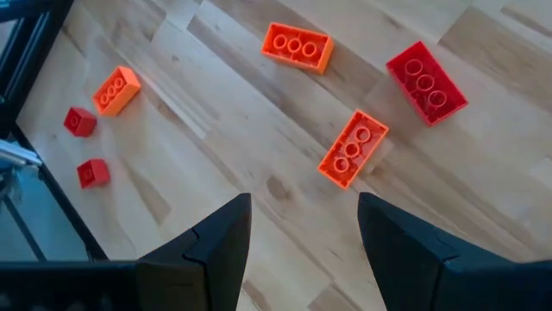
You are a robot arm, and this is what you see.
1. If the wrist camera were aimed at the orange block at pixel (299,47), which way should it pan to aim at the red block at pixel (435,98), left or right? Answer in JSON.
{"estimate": "right"}
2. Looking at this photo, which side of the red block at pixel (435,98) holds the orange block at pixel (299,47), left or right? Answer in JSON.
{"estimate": "left"}
